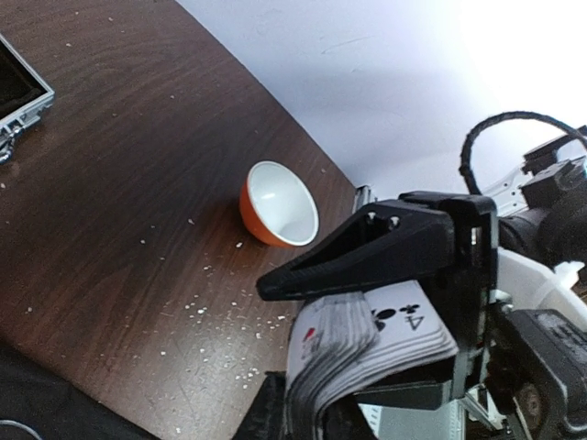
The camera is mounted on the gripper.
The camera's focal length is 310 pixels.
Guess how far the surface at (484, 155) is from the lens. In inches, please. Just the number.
24.5

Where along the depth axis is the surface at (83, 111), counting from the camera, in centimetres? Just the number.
26.9

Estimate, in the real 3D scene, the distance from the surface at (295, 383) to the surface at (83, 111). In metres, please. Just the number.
0.354

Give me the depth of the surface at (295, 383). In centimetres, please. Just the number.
7.9

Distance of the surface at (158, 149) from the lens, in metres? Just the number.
0.333

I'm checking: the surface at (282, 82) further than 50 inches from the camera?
no

